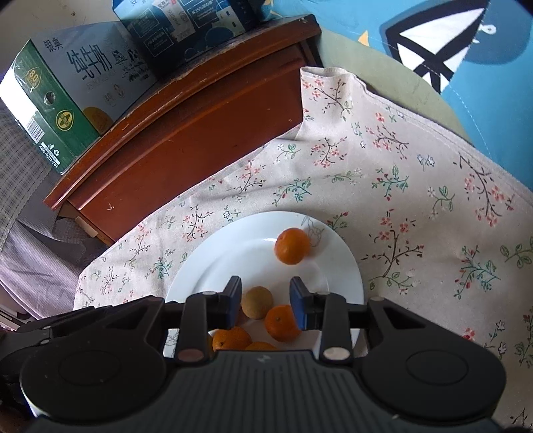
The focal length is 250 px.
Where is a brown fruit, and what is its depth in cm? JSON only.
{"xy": [256, 302], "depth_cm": 20.0}
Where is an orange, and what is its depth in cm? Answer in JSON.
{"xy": [280, 323], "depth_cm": 17.5}
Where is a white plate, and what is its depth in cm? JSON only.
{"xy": [241, 248], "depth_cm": 26.9}
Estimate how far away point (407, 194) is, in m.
0.21
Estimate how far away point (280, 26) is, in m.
0.23
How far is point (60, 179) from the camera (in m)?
0.29
